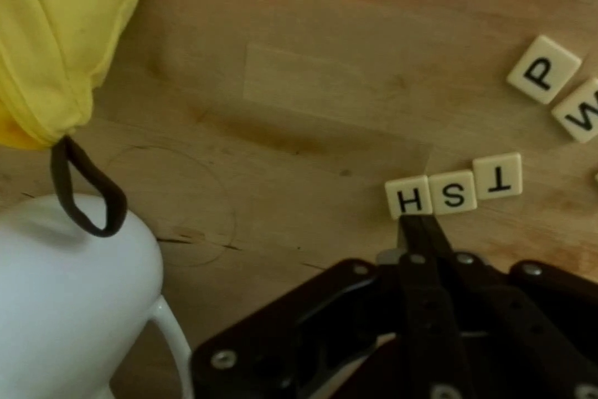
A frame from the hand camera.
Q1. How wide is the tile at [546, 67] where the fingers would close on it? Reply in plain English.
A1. Close to 0.019 m.

